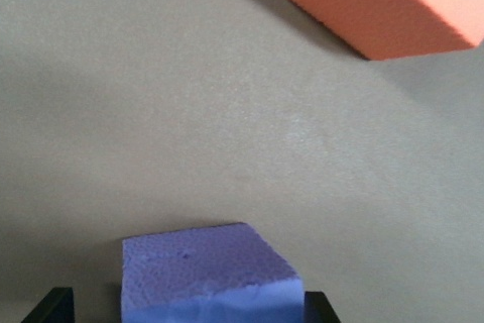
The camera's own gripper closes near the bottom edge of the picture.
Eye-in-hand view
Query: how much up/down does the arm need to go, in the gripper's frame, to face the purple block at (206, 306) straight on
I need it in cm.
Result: up: 2.2 cm
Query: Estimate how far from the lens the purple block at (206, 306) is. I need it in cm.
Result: about 11.9 cm
